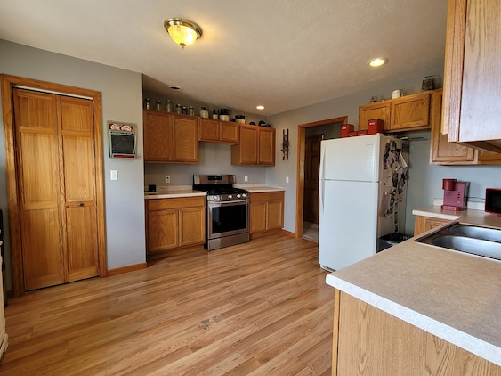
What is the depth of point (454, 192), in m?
2.484
